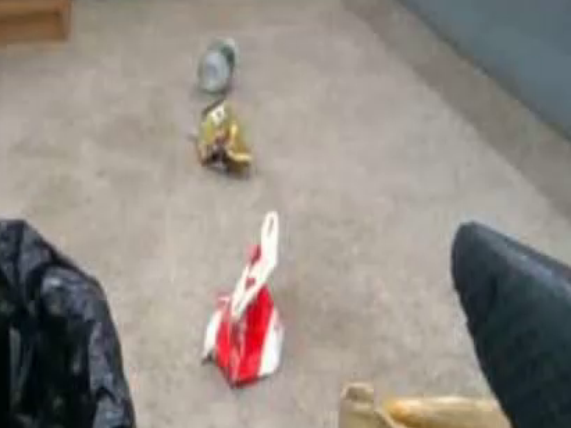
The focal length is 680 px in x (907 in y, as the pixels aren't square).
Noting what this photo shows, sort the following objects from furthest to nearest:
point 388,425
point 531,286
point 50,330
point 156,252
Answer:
point 156,252 → point 388,425 → point 50,330 → point 531,286

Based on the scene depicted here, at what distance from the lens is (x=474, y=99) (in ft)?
4.219

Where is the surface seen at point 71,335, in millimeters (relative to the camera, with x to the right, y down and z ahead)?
(-94, 40, 287)

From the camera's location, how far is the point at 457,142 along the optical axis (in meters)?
1.156

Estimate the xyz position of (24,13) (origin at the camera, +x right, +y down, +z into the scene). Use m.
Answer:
(-0.587, -0.344, 1.456)

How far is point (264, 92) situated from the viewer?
4.223ft

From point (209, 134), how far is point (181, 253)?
26.8 centimetres

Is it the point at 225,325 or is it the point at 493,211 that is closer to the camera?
the point at 225,325

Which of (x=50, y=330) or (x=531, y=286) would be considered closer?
(x=531, y=286)

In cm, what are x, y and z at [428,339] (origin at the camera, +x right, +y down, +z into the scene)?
(14.9, 10.3, 77.6)

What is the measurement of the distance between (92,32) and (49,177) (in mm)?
604

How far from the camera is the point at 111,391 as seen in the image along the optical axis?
247 millimetres

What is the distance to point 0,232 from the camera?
0.314 m

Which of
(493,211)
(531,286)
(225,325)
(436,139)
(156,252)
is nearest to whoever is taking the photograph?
(531,286)

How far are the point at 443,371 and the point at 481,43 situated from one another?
77.0 centimetres

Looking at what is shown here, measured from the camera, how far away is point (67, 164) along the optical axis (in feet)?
3.410

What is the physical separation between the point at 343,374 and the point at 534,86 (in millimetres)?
675

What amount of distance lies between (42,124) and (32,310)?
0.908 meters

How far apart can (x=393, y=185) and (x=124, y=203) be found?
0.391 m

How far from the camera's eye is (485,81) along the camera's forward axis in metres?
1.357

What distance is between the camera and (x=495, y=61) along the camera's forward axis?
1.346 meters

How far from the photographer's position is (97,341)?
26.9cm

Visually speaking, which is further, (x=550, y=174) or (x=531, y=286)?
(x=550, y=174)
